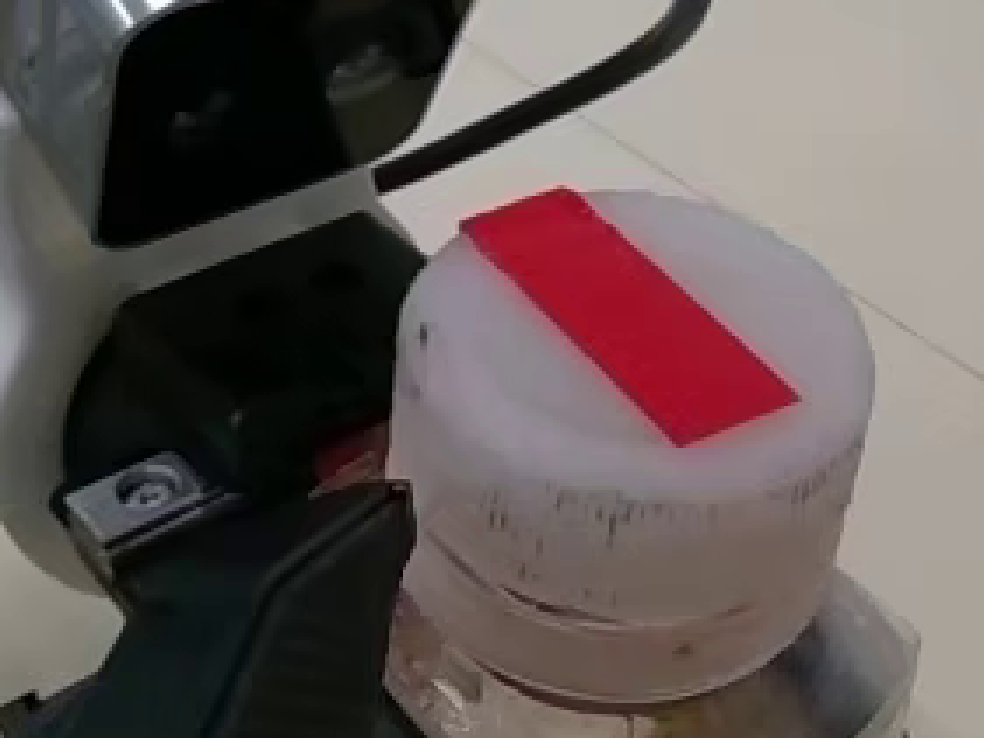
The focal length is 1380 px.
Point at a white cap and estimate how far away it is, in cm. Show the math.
Pixel: (618, 568)
Edge pixels: (392, 430), (856, 467)
Size in pixels = sqrt((856 - 392)^2 + (467 - 430)^2) = 465 px
True size: about 4.1 cm
Depth = focal length * true size / size in pixels = 1380 * 4.1 / 465 = 12.2 cm
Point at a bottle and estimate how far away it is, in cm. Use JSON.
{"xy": [635, 645], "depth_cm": 11.7}
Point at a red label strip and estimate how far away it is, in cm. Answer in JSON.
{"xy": [674, 358], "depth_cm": 11.8}
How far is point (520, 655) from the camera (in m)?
0.12
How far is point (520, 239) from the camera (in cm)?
12.9
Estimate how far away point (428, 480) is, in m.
0.12
